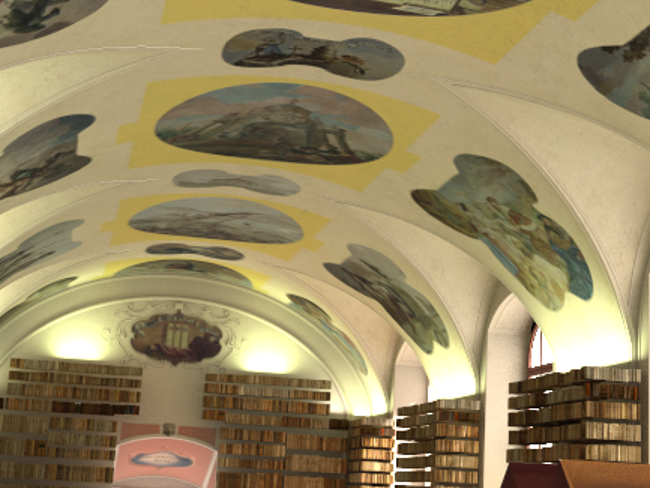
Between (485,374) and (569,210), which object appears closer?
(569,210)

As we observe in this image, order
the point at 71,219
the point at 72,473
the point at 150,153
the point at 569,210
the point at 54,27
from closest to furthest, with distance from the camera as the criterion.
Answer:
1. the point at 54,27
2. the point at 569,210
3. the point at 150,153
4. the point at 71,219
5. the point at 72,473

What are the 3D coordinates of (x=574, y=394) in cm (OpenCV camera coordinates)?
(380, 228, 2032)

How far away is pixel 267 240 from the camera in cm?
3047

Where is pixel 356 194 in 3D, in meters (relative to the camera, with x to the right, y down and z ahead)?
(0.58, -0.92, 24.52)

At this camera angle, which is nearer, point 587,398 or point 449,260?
point 587,398

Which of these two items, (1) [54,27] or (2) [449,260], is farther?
(2) [449,260]

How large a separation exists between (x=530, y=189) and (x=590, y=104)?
11.8 feet

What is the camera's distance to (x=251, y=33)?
16.9m

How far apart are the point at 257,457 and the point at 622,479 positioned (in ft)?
101

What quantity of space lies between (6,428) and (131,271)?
5.14 m

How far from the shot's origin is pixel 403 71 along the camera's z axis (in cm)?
1788

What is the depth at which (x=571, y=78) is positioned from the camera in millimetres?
16236

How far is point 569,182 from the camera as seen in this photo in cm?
1931

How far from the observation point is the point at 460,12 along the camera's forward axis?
1555 cm

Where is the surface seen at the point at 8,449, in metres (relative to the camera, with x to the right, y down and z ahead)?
(-8.01, 5.19, 34.23)

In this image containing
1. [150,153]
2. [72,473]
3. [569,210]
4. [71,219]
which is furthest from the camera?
[72,473]

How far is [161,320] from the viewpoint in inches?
1430

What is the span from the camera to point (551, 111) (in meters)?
17.9

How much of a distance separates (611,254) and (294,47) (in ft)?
19.7

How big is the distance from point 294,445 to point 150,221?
928 centimetres

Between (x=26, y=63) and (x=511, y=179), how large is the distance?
7.50 meters

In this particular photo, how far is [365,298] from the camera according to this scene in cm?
3143
